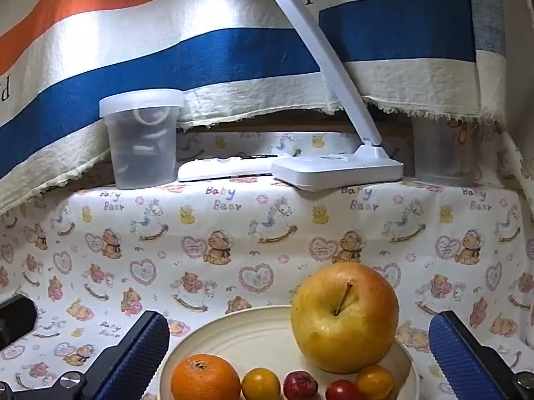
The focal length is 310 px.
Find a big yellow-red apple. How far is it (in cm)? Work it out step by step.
Position in the image: (344, 309)
Endpoints: (290, 318), (398, 318)
Size in the image = 398 - 290 = 108 px
Actual size ~ 8.3 cm
Distance = focal length * actual size / size in the image = 310 * 8.3 / 108 = 23.8 cm
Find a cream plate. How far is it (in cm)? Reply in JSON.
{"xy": [253, 337], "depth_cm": 28.7}
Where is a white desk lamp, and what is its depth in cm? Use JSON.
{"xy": [369, 164], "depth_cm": 31.1}
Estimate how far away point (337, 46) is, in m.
0.283
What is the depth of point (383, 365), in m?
0.234
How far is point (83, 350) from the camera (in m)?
0.247
